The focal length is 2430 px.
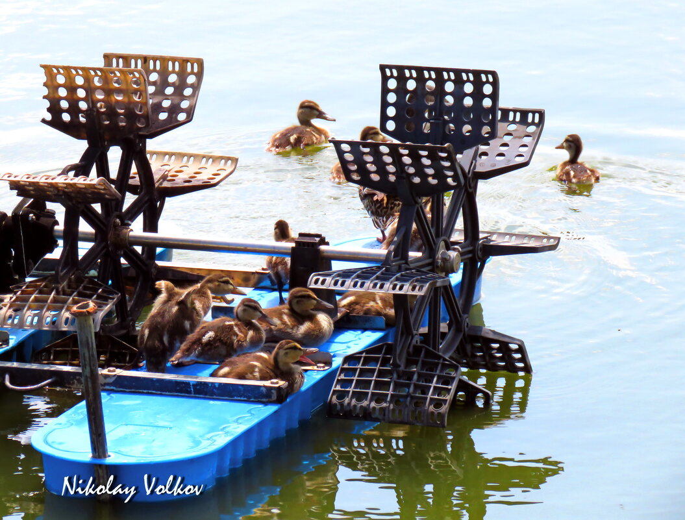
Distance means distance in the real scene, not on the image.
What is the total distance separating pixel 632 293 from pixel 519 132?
7.93 ft

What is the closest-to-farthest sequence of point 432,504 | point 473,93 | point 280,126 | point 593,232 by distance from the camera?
1. point 432,504
2. point 473,93
3. point 593,232
4. point 280,126

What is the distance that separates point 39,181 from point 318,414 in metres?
1.57

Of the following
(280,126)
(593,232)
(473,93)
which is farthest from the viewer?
(280,126)

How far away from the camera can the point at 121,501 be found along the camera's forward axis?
8.70m

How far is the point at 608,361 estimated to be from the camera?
12156 millimetres

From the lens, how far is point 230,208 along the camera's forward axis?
17187mm

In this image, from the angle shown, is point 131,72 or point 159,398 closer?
point 159,398

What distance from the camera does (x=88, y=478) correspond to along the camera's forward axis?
8.64 m

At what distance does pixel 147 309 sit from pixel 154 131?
1916mm

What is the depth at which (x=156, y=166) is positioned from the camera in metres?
13.0

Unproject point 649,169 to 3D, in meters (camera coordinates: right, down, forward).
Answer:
(2.38, -0.70, 18.83)

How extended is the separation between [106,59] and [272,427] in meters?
3.57

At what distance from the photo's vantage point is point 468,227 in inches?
457

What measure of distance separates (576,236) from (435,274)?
6.01 m

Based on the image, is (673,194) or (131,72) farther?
(673,194)

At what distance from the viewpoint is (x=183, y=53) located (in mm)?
24859

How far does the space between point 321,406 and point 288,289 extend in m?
2.01

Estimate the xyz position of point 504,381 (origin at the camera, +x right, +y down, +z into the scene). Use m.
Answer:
(0.78, 0.59, 11.77)

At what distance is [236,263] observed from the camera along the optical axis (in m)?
15.0

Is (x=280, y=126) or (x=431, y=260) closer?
(x=431, y=260)

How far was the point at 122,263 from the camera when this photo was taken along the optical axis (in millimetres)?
13102

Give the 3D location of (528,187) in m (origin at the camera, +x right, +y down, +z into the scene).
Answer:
(1.39, -0.54, 18.14)
